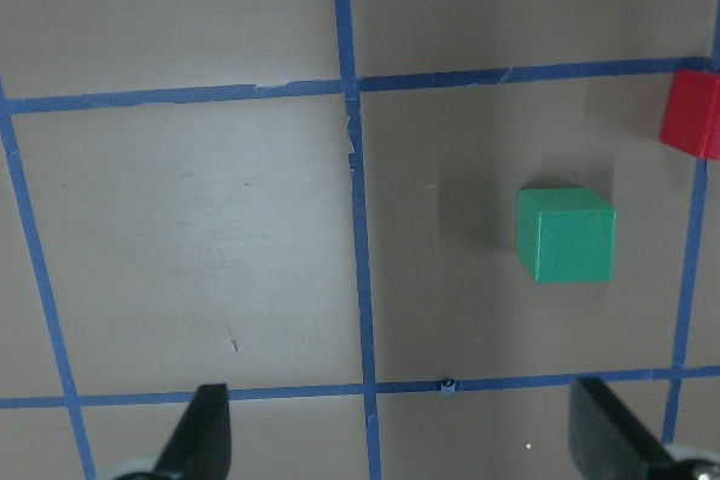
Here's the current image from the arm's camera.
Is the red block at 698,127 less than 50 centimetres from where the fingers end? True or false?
true
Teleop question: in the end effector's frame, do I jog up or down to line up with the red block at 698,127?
up
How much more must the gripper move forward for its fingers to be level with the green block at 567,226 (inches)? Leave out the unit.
7.6
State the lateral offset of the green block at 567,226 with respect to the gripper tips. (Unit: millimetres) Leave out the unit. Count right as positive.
+121
